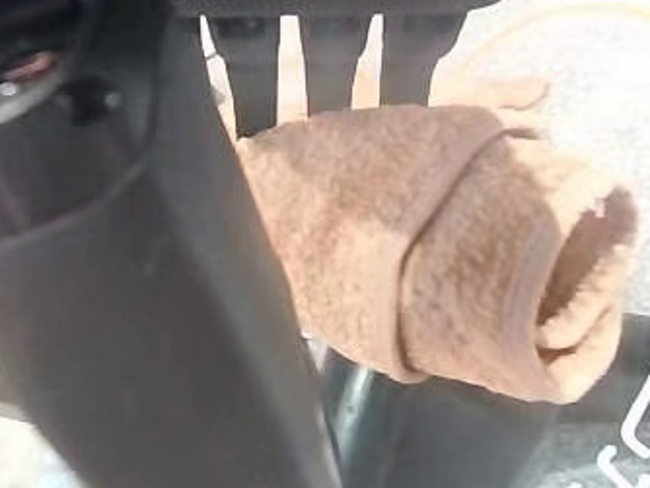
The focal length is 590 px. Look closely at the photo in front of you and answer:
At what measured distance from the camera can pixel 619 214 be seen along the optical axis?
0.436 feet

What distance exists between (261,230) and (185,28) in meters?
0.03

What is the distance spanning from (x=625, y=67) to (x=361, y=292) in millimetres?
128

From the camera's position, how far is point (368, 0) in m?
0.07

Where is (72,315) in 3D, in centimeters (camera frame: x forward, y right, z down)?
(6.6, -2.9, 0.8)

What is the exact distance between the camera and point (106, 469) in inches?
3.21

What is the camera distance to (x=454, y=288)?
0.13 m

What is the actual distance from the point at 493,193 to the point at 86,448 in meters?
0.09

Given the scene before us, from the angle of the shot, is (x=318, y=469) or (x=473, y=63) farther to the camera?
(x=473, y=63)

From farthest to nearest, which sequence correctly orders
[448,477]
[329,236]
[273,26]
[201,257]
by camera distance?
[448,477] → [329,236] → [273,26] → [201,257]

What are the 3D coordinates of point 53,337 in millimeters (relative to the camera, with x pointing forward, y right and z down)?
(68, -31, 11)

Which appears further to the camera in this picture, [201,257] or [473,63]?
[473,63]

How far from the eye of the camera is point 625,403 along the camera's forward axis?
0.542ft

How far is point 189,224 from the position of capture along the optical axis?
0.07 m

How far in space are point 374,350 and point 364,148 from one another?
0.158 feet

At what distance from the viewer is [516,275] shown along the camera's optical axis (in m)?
0.13

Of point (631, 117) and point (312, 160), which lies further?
point (631, 117)

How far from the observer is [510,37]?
23.1 centimetres

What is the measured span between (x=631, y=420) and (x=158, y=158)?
0.491ft

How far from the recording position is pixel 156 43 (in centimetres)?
5.9

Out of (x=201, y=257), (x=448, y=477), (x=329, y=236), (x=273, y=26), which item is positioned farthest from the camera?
(x=448, y=477)

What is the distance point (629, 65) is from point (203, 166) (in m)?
0.18

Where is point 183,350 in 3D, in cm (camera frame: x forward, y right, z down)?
(7.3, -1.7, 1.3)
